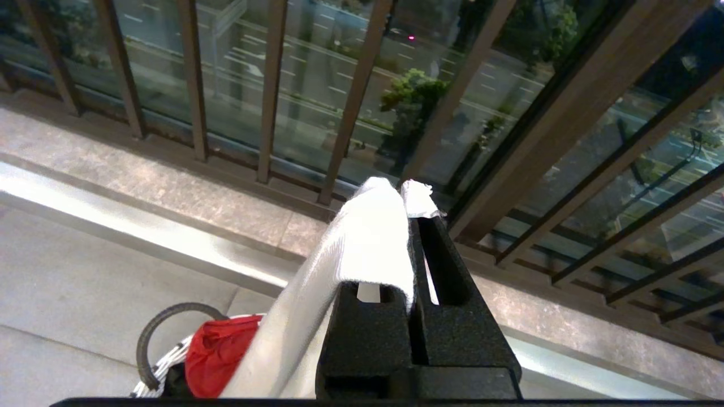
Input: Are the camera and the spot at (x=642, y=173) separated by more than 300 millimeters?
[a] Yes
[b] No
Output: a
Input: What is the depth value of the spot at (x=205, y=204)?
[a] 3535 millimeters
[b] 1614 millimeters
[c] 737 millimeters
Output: c
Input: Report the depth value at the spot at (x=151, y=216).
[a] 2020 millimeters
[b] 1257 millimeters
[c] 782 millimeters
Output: c
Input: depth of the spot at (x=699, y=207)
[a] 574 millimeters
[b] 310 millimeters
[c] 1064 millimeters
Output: a
